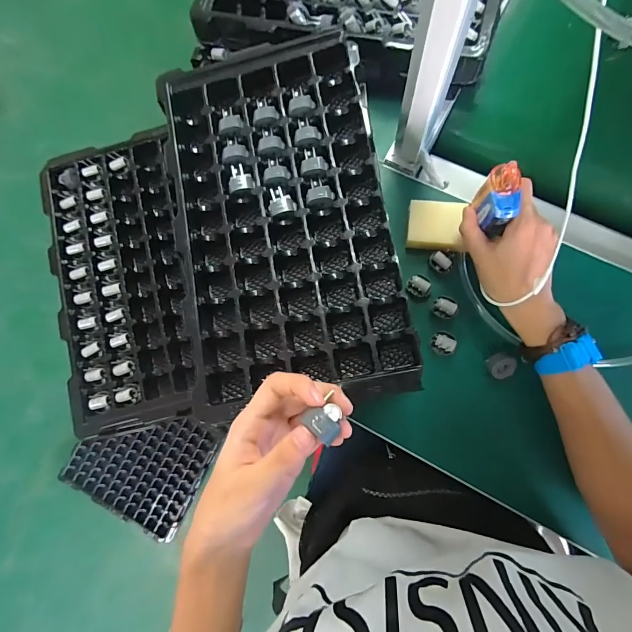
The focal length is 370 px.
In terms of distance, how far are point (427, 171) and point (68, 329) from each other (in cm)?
47.9

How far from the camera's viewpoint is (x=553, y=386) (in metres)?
0.360

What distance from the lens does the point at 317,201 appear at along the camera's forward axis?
355mm

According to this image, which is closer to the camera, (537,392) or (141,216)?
(537,392)

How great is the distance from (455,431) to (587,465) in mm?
118

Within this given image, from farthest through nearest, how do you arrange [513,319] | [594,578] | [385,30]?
[385,30] → [513,319] → [594,578]

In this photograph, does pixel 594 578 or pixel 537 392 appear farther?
pixel 537 392

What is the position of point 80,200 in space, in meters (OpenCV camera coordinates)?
(-0.300, -0.147, 0.472)

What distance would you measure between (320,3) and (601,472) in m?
0.582

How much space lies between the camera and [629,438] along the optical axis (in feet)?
1.077

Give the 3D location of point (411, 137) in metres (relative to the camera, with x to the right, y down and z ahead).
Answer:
(0.108, -0.201, 0.417)

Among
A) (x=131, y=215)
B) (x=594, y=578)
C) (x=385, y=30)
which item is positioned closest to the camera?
(x=594, y=578)

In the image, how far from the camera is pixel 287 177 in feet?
1.186

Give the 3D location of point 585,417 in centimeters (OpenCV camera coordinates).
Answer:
(24.5, 9.2, 33.8)

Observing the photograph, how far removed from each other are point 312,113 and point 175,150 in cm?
14.0

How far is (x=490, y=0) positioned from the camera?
40.6cm

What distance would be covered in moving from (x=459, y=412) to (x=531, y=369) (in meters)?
0.086

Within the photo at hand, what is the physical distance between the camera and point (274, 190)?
360 mm

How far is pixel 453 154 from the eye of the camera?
1.711 feet

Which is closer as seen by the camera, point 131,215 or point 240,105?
point 240,105

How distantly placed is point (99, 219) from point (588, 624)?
594 mm

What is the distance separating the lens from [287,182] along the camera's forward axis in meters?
0.362

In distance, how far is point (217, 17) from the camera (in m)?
0.455
